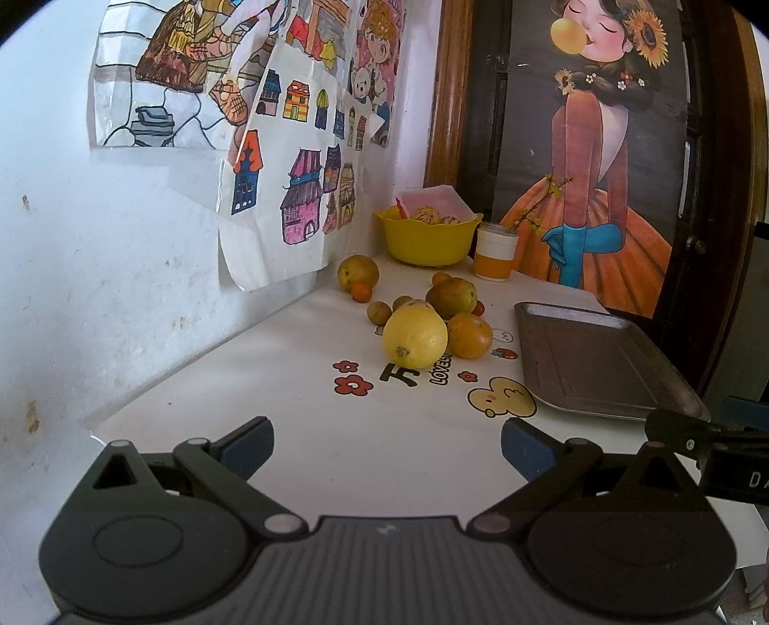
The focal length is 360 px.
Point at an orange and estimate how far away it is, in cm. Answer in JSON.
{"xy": [471, 337], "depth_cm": 33.0}
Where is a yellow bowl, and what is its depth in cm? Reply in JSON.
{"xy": [417, 243], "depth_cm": 63.4}
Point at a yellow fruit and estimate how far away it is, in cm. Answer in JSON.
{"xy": [415, 337], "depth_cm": 28.9}
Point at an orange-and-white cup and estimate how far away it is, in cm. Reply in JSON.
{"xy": [495, 252], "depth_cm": 63.9}
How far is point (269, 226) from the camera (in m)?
0.340
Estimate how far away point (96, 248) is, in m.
0.159
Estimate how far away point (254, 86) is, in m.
0.249
